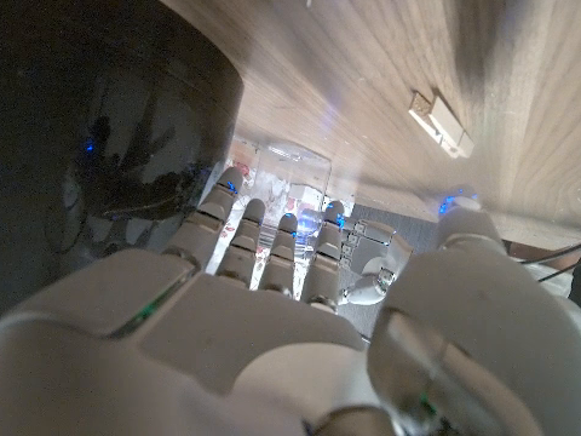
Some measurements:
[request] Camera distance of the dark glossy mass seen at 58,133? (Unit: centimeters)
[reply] I'd say 13.8 cm.
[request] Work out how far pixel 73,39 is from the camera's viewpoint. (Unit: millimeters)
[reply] Pixel 73,39 sits about 132 mm away.
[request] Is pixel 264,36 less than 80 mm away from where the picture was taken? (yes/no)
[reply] no
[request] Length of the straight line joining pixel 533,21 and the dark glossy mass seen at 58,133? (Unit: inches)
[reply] The distance is about 7.6 in.
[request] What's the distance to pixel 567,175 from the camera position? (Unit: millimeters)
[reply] Around 173 mm.
